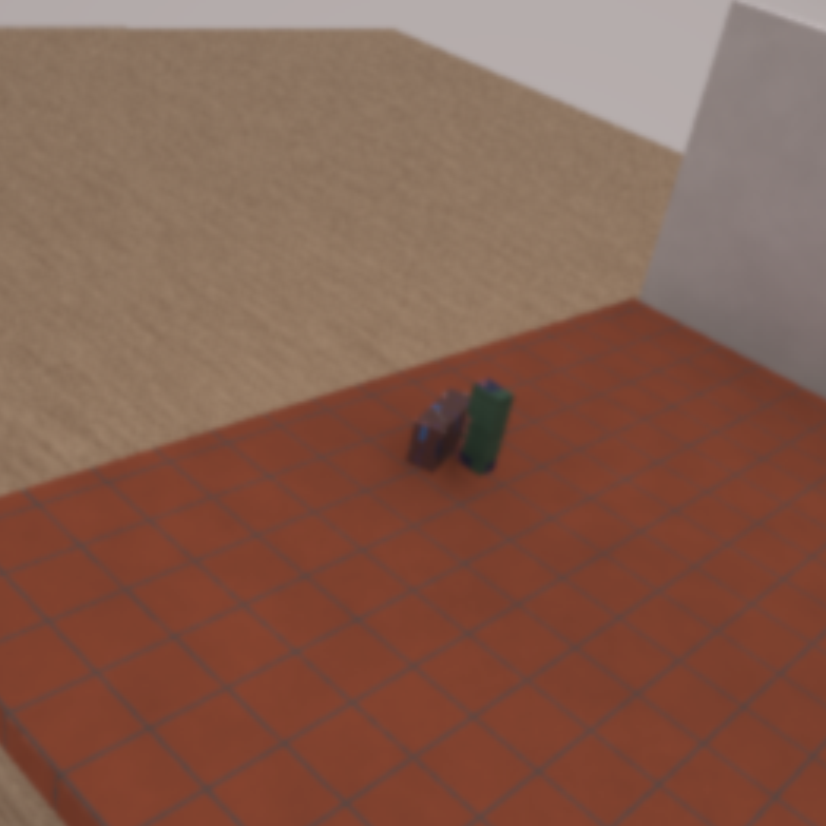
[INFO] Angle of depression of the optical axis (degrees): 30
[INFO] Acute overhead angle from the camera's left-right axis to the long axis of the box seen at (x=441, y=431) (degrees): 65
